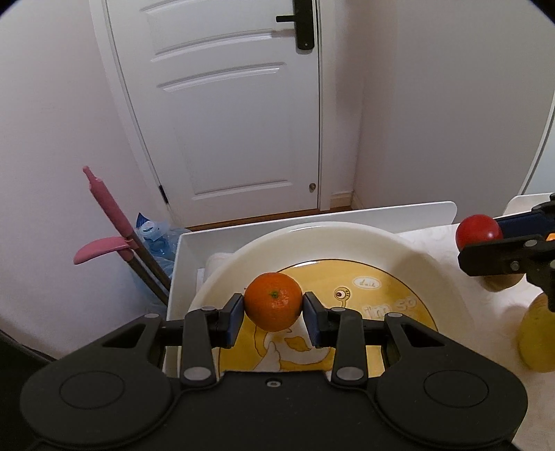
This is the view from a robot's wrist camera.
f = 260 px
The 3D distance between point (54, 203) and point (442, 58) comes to 1.036m.
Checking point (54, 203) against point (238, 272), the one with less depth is point (238, 272).
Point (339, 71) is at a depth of 0.828m.
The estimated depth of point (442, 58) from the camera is 0.409m.
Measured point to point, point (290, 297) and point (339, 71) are 1.003m apart.
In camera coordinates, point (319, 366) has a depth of 0.154m.
